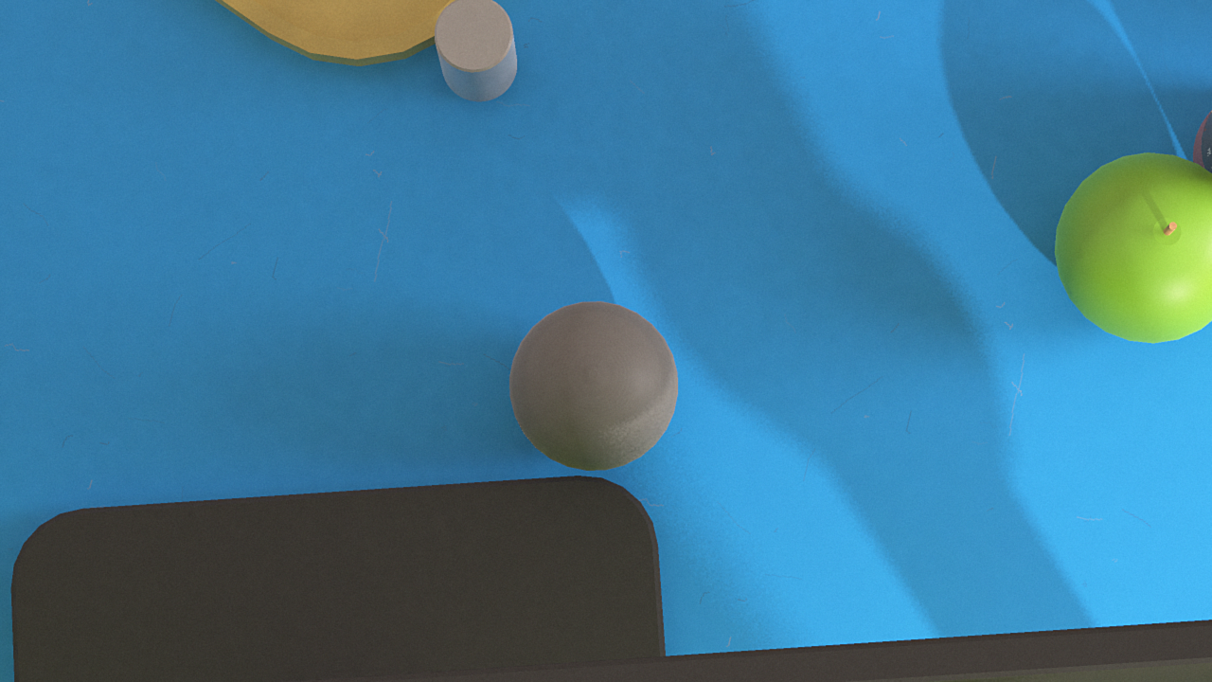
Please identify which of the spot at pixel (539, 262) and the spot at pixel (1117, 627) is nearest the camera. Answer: the spot at pixel (1117, 627)
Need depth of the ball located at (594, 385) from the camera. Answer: ~95.8 cm
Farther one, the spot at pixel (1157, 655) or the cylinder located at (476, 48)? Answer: the cylinder located at (476, 48)
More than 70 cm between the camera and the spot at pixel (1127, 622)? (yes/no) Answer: yes
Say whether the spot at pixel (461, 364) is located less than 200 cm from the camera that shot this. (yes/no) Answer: yes
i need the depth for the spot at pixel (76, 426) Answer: ~101.4 cm
